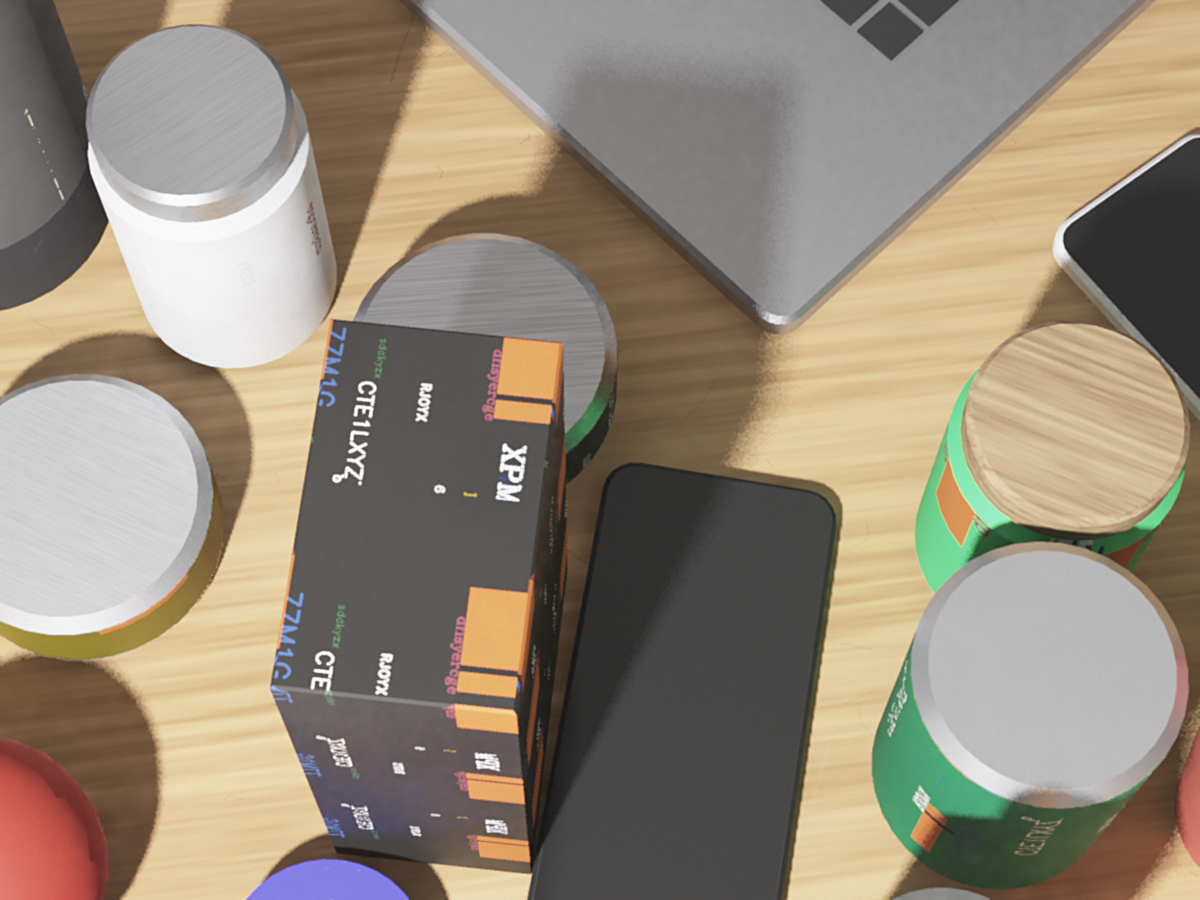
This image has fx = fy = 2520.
The range from the camera to the jar located at column 212, row 194 is 714 millimeters.
The camera's distance to the can located at column 1026, row 714 comes out to 664 millimeters.
In this image, the depth of the box located at column 428, row 593 is roughly 606 millimeters.
Pixel column 1, row 781 sits 702 millimeters from the camera.
The jar located at column 212, row 194 lies at a distance from the box located at column 428, row 593 of about 166 millimeters.
Looking at pixel column 1118, row 270 and pixel column 305, row 669, the one further back is pixel column 1118, row 270.
The camera sees pixel column 761, row 864 at a depth of 752 millimeters.
